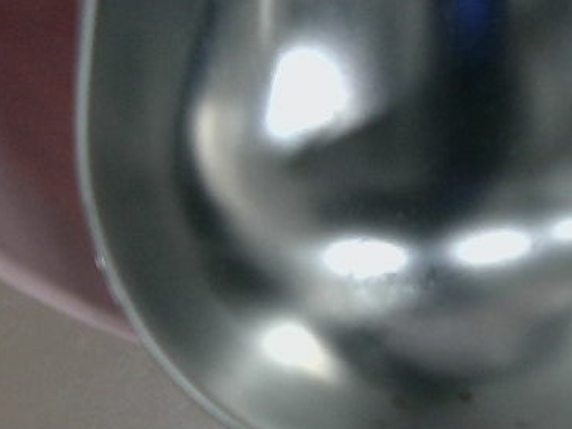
Q1. What distance separates the spot at pixel (300, 401) from the camera, in cm? Round it. Don't use digits.
A1. twelve centimetres

Q2. What is the distance between the camera and the spot at pixel (137, 233), in cm? Round it. Don't use digits.
A2. eleven centimetres

Q3. need distance the spot at pixel (357, 250) to the spot at pixel (121, 91)
Use cm. Round it. Don't use digits.
A3. four centimetres

